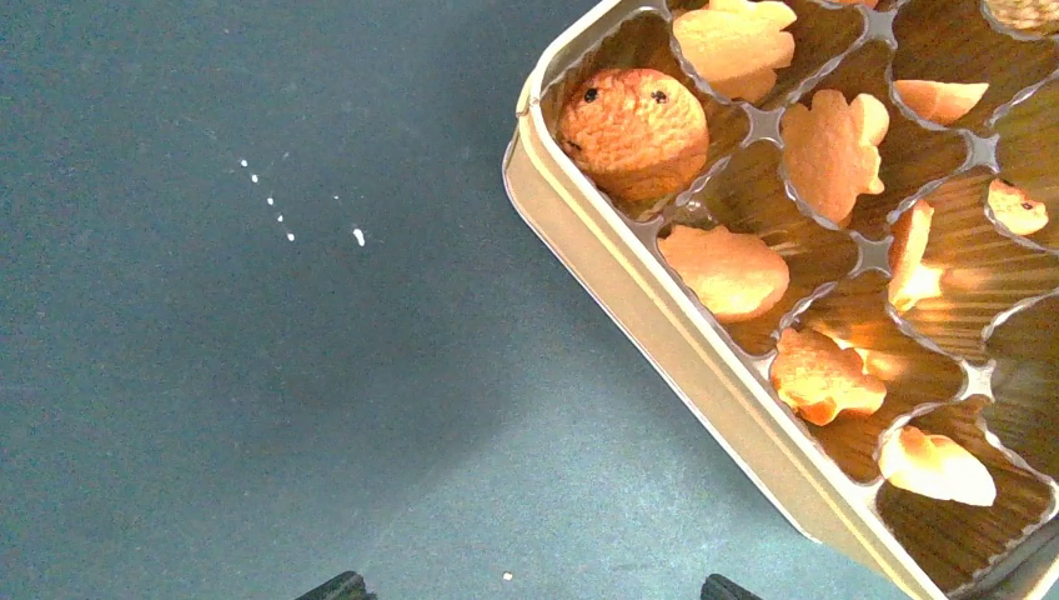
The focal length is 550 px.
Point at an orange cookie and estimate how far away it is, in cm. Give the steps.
Position in the image: (729, 268)
Endpoints: (698, 229), (767, 309)
Size in the image = sqrt((767 - 698)^2 + (309 - 229)^2) = 106 px
Real size: about 2.9 cm
Distance from the camera = focal length * real size / size in the image = 550 * 2.9 / 106 = 15.0 cm
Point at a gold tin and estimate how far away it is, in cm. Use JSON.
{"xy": [964, 350], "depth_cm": 14.5}
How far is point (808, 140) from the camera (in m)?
0.157
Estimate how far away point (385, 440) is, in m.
0.167
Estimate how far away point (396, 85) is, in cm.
17.4
